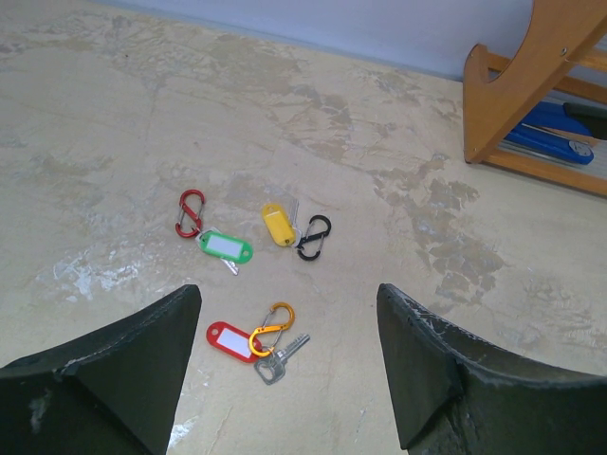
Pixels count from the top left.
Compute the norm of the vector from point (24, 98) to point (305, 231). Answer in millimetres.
323 millimetres

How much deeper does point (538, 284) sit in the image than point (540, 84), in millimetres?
55 millimetres

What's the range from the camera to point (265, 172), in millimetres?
388 millimetres

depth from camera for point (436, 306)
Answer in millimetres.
354 millimetres

